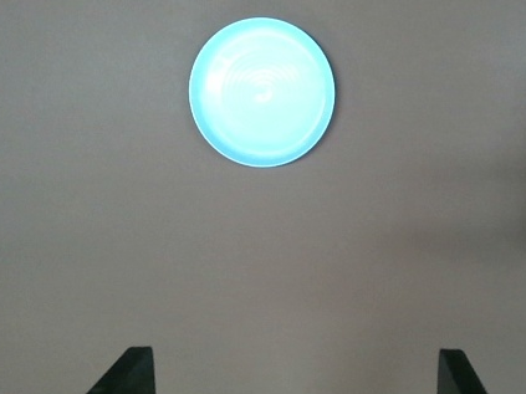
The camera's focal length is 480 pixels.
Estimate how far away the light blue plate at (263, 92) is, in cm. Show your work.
Real size ≈ 18.5 cm
Edge pixels: (261, 18), (261, 167)
Size in pixels = 167 - 18 = 149 px
Depth = focal length · real size / size in pixels = 480 · 18.5 / 149 = 59.6 cm
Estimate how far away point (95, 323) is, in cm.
69.4
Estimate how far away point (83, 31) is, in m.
0.621
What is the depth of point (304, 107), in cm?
61.6
